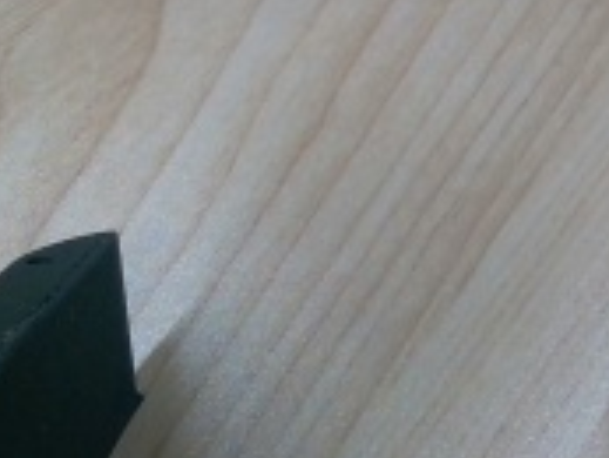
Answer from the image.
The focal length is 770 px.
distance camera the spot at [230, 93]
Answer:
0.127 meters
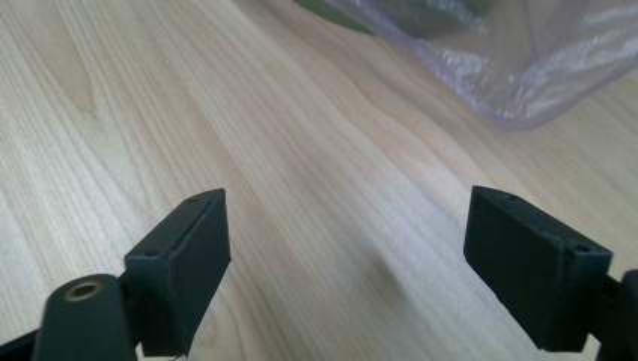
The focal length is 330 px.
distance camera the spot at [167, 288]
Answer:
0.061 meters
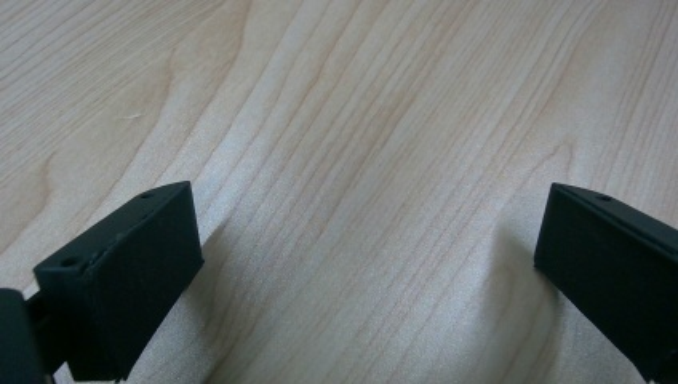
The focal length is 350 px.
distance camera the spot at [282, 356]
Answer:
0.086 meters
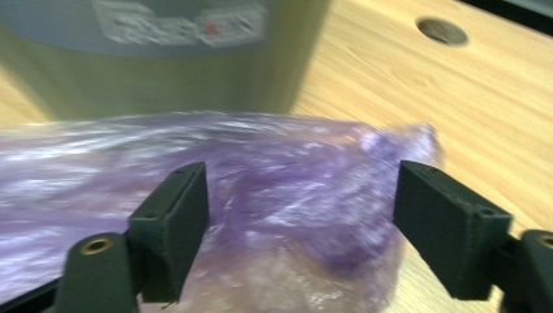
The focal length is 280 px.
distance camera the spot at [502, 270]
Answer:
0.063 meters
